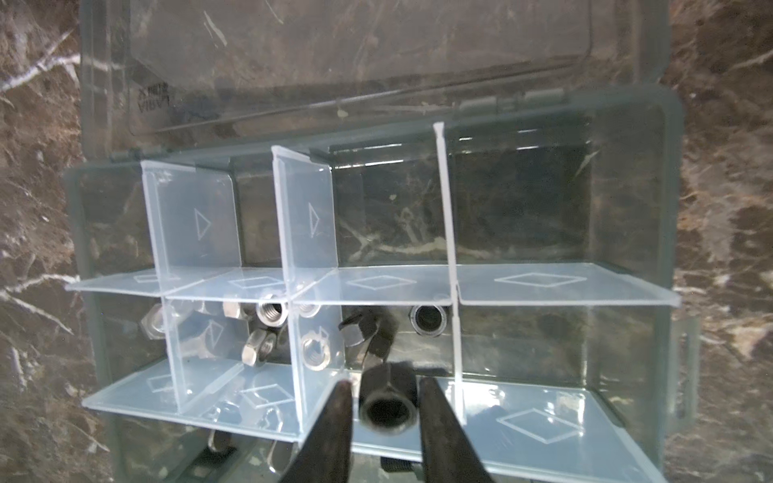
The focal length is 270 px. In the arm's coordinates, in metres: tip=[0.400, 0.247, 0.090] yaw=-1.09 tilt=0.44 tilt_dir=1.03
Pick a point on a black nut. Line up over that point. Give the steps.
Black nut: pixel (386, 407)
Spot straight below the gripper: (386, 394)
Gap right in the image ≈ -0.001 m
Gap up in the image ≈ -0.006 m
Image right, in the arm's axes = (cos(yaw), sin(yaw)) = (cos(-1.09), sin(-1.09)) = (0.462, -0.887)
Image up, in the arm's axes = (-sin(yaw), cos(yaw)) = (0.887, 0.462)
Move = gap right * image right + gap up * image up = -0.001 * (0.462, -0.887) + (-0.006) * (0.887, 0.462) = (-0.006, -0.002) m
Goal = tip + move = (0.400, 0.247) + (-0.006, -0.002) = (0.394, 0.245) m
Length of the move = sqrt((-0.006)^2 + (-0.002)^2) = 0.006 m
Lined up to begin with (within 0.02 m)? 0.006 < 0.02, so yes
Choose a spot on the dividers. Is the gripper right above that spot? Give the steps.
Dividers: pixel (450, 251)
Spot straight below the gripper: (386, 394)
Gap right in the image ≈ 0.020 m
Gap up in the image ≈ 0.046 m
Image right, in the arm's axes = (cos(yaw), sin(yaw)) = (cos(-1.09), sin(-1.09)) = (0.462, -0.887)
Image up, in the arm's axes = (-sin(yaw), cos(yaw)) = (0.887, 0.462)
Move = gap right * image right + gap up * image up = 0.020 * (0.462, -0.887) + 0.046 * (0.887, 0.462) = (0.050, 0.004) m
Goal = tip + move = (0.400, 0.247) + (0.050, 0.004) = (0.450, 0.251) m
Length of the move = sqrt(0.050^2 + 0.004^2) = 0.050 m
Lined up (within 0.02 m)? 0.050 >= 0.02, so no
